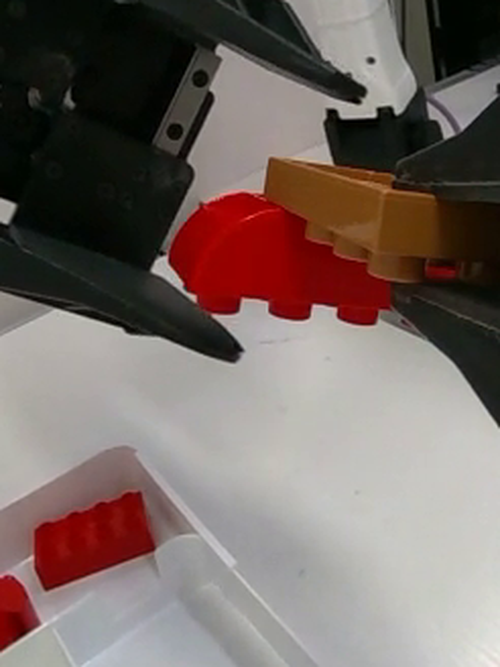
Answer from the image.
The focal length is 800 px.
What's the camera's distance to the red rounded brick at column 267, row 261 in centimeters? approximately 16.3 cm
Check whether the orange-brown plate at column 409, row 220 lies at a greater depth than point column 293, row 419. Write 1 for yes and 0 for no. 0
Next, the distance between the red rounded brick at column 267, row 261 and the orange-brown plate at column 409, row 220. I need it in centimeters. approximately 5.1 cm
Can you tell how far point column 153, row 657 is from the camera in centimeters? approximately 42.0 cm
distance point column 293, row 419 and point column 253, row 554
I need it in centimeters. approximately 11.4 cm
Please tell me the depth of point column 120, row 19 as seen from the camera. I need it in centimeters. approximately 25.5 cm
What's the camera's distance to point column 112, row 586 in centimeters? approximately 46.7 cm
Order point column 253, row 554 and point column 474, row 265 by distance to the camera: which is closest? point column 474, row 265
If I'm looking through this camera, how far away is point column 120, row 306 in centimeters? approximately 21.8 cm
